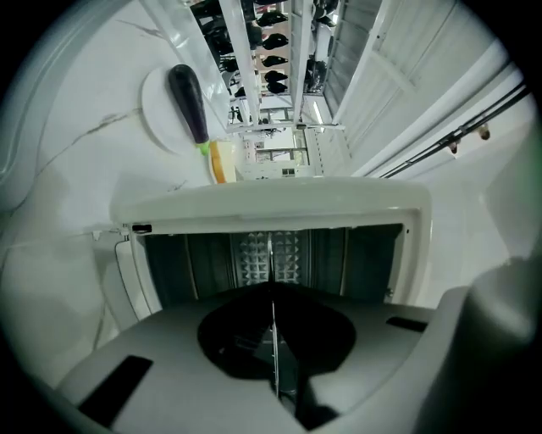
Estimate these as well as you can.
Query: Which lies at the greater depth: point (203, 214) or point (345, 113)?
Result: point (345, 113)
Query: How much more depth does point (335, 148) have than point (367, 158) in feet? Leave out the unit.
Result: 4.4
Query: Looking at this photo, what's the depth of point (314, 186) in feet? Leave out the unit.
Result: 0.2
